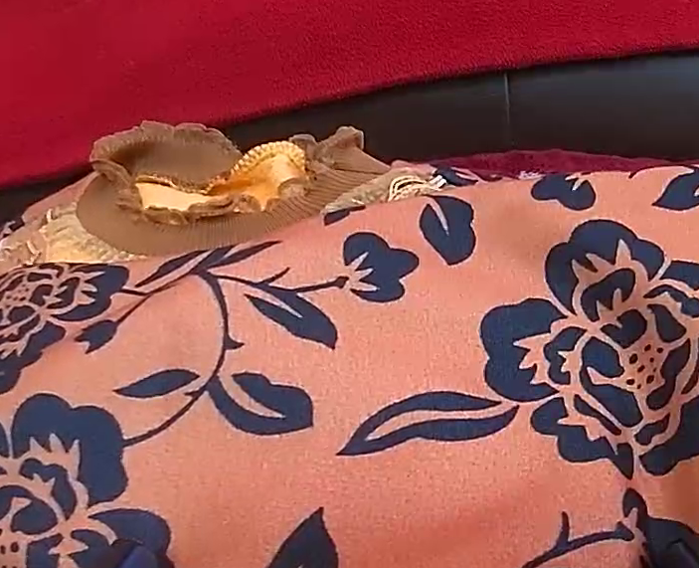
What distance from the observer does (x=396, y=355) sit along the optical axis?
0.441ft

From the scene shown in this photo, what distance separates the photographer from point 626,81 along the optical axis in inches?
13.97

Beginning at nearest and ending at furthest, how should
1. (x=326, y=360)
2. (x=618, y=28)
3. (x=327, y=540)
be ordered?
(x=327, y=540) < (x=326, y=360) < (x=618, y=28)

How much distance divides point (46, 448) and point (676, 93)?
1.292ft

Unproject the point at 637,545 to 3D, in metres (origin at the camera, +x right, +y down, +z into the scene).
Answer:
(0.053, 0.047, 0.096)

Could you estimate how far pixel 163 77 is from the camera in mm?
400

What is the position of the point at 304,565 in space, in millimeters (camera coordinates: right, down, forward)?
(-9, 50, 103)

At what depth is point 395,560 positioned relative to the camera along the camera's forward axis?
3.96 inches

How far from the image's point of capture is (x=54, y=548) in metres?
0.113

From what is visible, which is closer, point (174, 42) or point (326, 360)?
point (326, 360)

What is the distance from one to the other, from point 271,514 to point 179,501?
0.021m

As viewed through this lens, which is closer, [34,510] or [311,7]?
[34,510]

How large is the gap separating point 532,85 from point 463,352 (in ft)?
0.954

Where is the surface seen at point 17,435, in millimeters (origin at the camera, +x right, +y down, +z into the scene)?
(-84, 35, 134)

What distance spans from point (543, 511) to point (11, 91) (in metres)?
0.482

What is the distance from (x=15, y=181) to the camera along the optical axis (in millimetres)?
431

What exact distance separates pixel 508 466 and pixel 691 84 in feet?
1.140

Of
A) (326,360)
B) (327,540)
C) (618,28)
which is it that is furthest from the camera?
(618,28)

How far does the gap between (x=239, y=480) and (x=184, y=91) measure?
34.3 cm

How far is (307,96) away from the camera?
39.0 centimetres

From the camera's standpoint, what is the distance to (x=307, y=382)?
13.2cm

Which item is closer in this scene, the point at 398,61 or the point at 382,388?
the point at 382,388

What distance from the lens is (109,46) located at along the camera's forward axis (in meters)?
0.403
